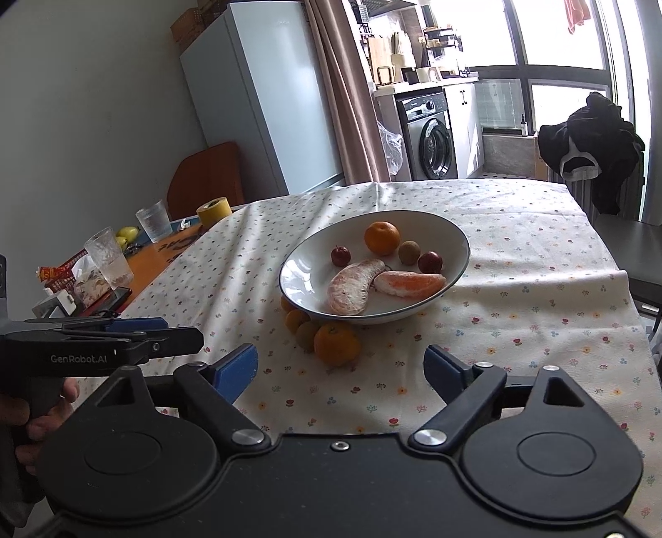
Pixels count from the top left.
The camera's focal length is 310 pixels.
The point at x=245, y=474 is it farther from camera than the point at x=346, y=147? no
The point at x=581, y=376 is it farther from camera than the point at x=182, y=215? no
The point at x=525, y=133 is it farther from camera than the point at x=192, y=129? yes
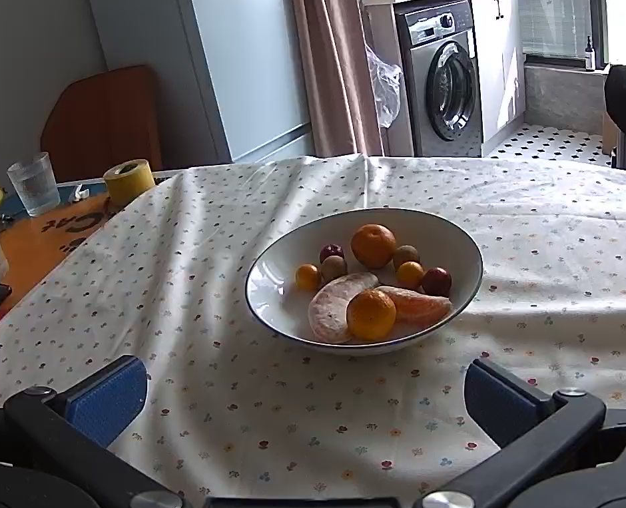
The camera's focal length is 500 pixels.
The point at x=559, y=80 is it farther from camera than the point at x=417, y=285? yes
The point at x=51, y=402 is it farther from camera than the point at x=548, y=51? no
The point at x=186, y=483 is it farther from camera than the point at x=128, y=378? yes
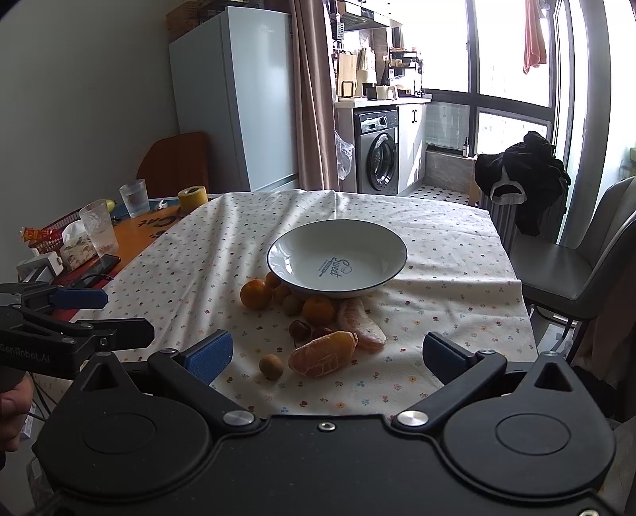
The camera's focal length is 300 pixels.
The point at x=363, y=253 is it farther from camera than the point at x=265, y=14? no
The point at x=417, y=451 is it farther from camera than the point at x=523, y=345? no
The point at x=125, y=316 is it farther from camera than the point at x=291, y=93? no
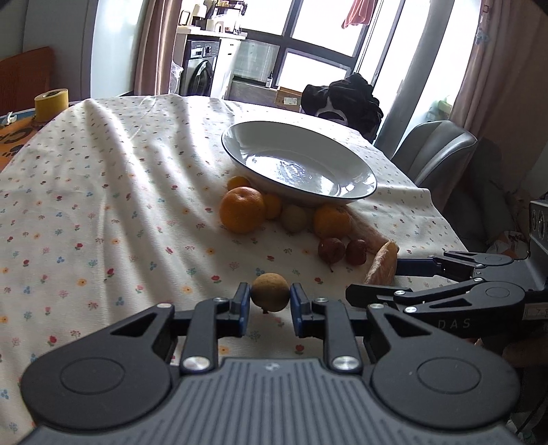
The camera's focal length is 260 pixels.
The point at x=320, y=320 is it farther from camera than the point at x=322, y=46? no
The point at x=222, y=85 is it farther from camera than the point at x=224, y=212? yes
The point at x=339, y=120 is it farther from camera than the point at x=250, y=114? yes
